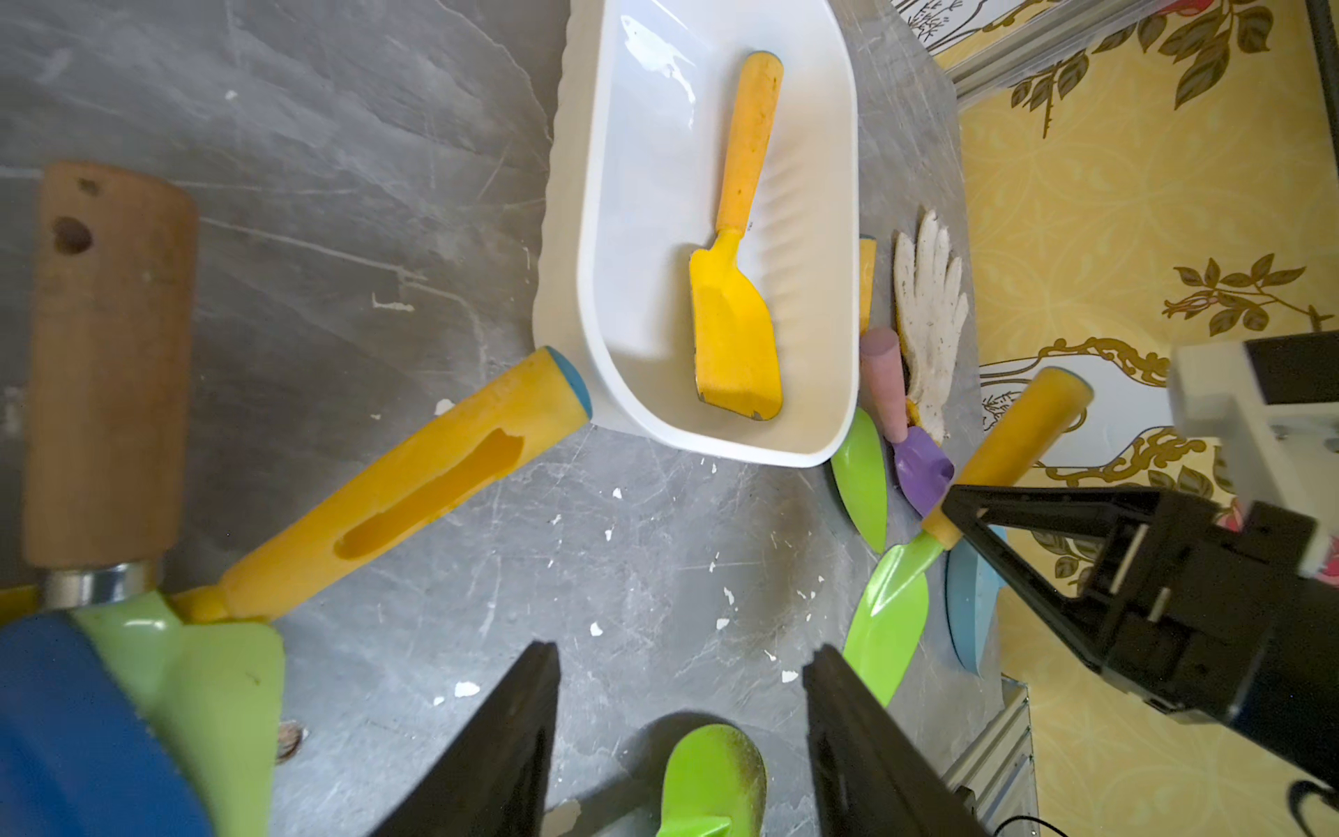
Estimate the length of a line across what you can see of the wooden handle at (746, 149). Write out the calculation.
Actual size ≈ 10.1 cm
Endpoints: (730, 228), (766, 52)
Apparent size = √((766 - 730)² + (228 - 52)²) = 180 px
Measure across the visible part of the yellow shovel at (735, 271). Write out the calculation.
Actual size ≈ 17.7 cm
Endpoints: (735, 412), (736, 94)
Apparent size = √((736 - 735)² + (412 - 94)²) = 318 px
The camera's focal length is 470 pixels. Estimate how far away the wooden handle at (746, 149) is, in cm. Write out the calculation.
Distance from the camera = focal length · actual size / apparent size = 470 · 10.1 / 180 = 26.4 cm
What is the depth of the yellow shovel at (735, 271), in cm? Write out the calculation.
Distance from the camera = focal length · actual size / apparent size = 470 · 17.7 / 318 = 26.2 cm
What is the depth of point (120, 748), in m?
0.104
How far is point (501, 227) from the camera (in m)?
0.194
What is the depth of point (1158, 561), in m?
0.161
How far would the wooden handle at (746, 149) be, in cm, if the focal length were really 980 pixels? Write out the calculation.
Distance from the camera = focal length · actual size / apparent size = 980 · 10.1 / 180 = 55.0 cm
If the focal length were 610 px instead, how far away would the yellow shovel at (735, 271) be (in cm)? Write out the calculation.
Distance from the camera = focal length · actual size / apparent size = 610 · 17.7 / 318 = 34.0 cm
